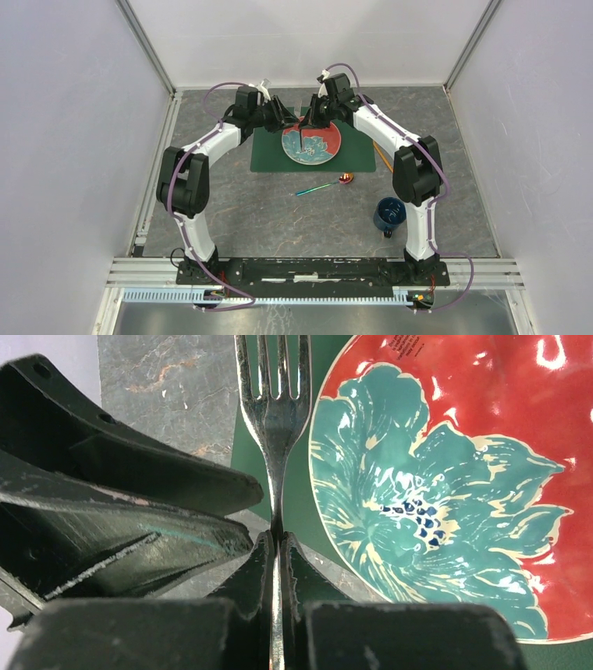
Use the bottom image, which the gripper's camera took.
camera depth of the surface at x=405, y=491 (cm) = 24.1
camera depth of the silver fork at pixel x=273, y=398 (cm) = 13.9
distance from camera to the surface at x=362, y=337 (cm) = 21.7
